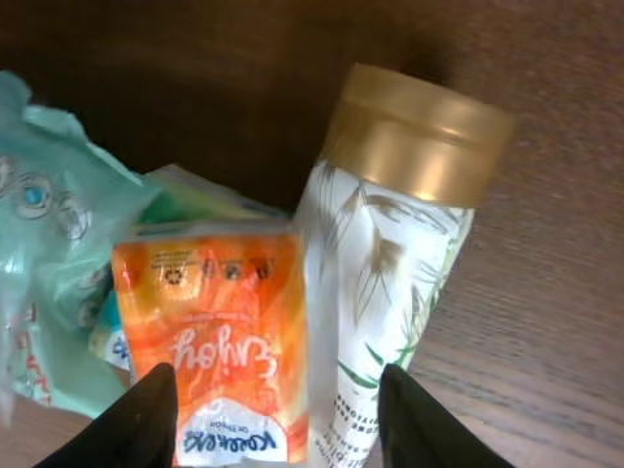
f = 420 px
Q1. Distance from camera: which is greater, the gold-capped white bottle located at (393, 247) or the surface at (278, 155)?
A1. It's the surface at (278, 155).

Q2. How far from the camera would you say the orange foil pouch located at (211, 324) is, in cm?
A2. The orange foil pouch located at (211, 324) sits about 11.4 cm away.

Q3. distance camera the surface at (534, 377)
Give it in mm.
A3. About 176 mm from the camera.

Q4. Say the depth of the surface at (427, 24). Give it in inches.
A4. Somewhere near 5.7 in.

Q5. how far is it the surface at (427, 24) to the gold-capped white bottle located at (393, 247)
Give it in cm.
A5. Around 8.2 cm, point to point.

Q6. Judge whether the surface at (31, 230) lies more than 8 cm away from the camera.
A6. Yep

